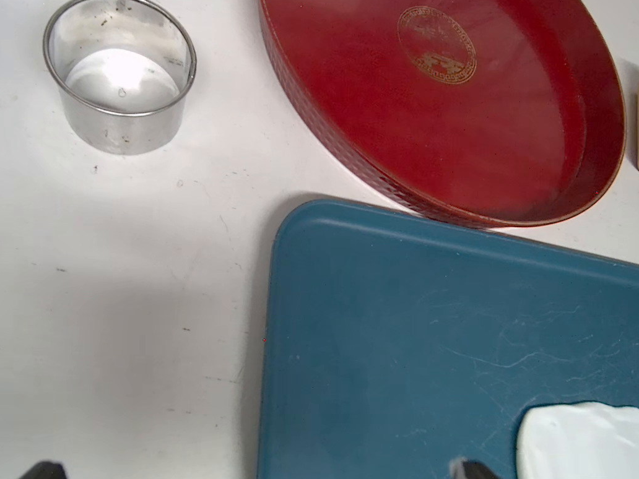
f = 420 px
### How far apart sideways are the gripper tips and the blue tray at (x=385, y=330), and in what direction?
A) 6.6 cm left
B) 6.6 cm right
B

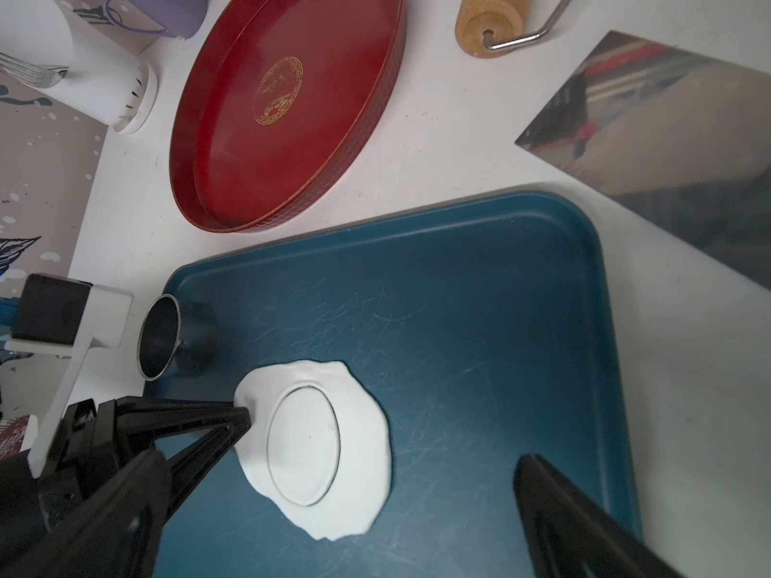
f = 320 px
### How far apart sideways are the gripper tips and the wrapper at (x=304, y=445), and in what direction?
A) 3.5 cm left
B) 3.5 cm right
A

